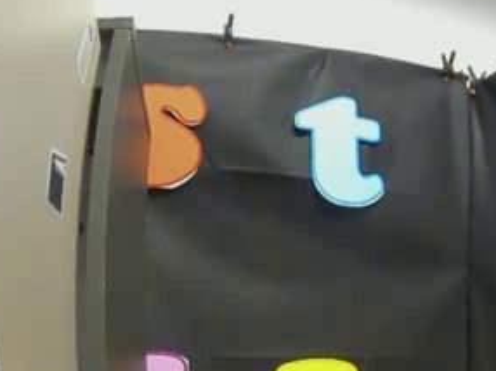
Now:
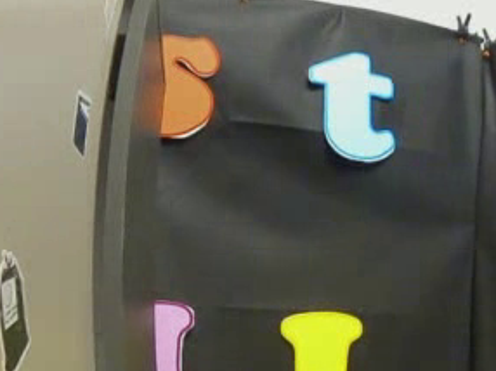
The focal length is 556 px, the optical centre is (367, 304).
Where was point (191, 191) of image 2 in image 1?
[180, 242]
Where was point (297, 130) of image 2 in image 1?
[285, 177]
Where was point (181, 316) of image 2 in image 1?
[174, 366]
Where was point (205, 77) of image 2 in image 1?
[192, 125]
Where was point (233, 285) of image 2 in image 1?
[225, 334]
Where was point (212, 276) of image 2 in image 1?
[204, 326]
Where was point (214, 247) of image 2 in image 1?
[205, 297]
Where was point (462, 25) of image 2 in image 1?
[446, 63]
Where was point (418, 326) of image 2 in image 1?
[414, 369]
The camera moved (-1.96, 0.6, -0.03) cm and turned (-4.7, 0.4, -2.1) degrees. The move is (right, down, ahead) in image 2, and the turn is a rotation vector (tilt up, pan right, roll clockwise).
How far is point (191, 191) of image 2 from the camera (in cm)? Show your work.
Match in image 1: (180, 242)
Lens distortion: too large to triangulate
Depth ≈ 96.4 cm
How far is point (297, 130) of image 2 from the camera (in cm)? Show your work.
Match in image 1: (285, 177)
Lens distortion: too large to triangulate
Depth ≈ 104.0 cm
